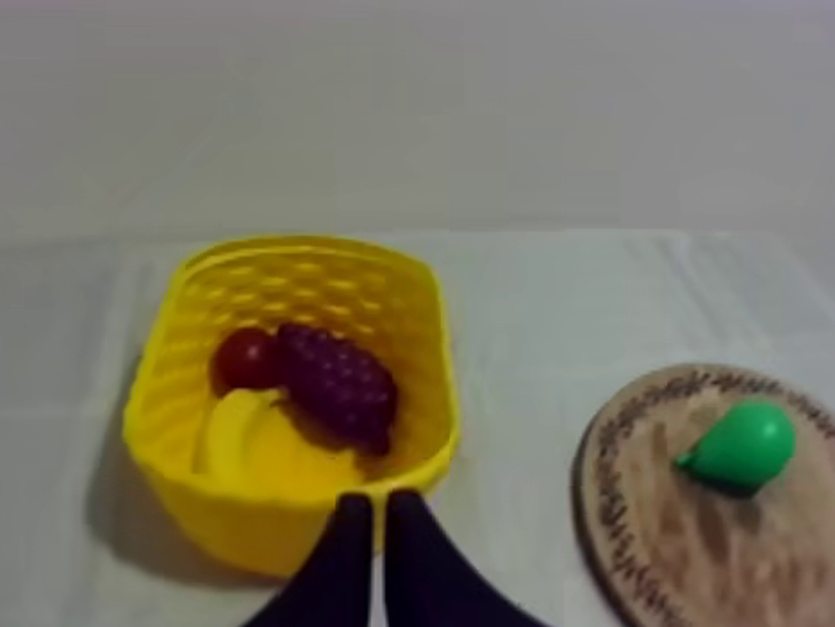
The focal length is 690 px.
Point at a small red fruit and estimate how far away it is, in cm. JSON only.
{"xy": [241, 358], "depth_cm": 50.9}
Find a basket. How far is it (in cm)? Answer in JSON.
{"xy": [298, 520], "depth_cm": 35.1}
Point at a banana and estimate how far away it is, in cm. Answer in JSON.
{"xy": [225, 434], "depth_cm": 46.7}
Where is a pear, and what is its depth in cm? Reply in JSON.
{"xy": [739, 445], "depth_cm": 46.2}
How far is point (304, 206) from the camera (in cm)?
69.4
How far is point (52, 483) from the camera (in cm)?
46.3
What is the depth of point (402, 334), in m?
0.511
